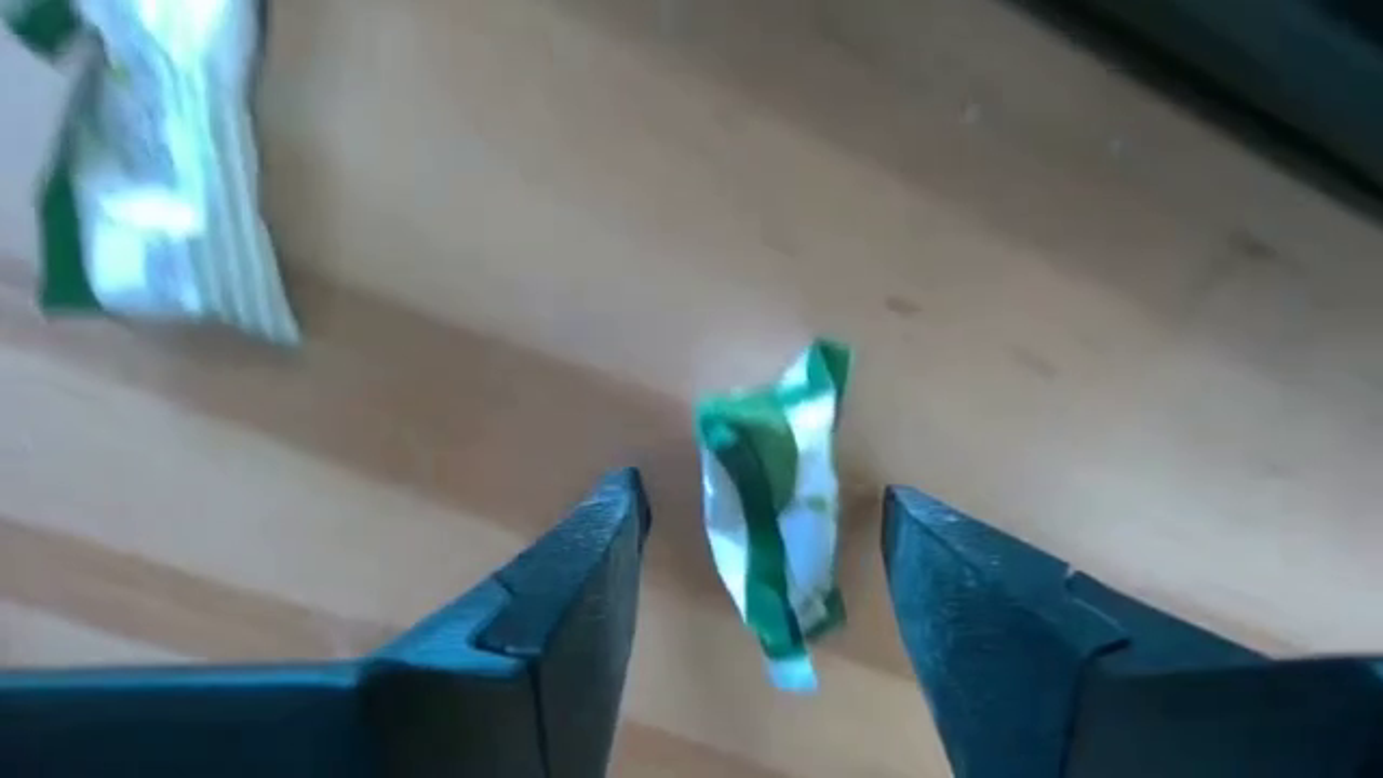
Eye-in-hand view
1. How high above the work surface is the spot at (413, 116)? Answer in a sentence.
Relative to the work surface, the height of the spot at (413, 116) is 0.000 m.
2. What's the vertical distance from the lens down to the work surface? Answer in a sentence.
The camera is 0.092 m above the work surface.
